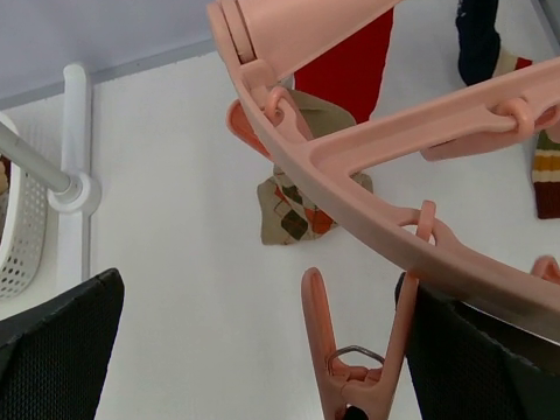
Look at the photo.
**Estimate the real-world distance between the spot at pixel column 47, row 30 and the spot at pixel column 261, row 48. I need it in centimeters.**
Approx. 53.6 cm

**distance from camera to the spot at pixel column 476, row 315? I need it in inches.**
Approx. 4.2 in

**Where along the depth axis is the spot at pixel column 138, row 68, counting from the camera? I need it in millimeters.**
Approx. 628 mm

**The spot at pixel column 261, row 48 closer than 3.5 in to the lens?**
No

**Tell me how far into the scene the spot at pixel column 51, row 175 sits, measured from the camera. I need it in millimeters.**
Approx. 485 mm

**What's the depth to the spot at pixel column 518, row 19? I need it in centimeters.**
Approx. 54.3 cm

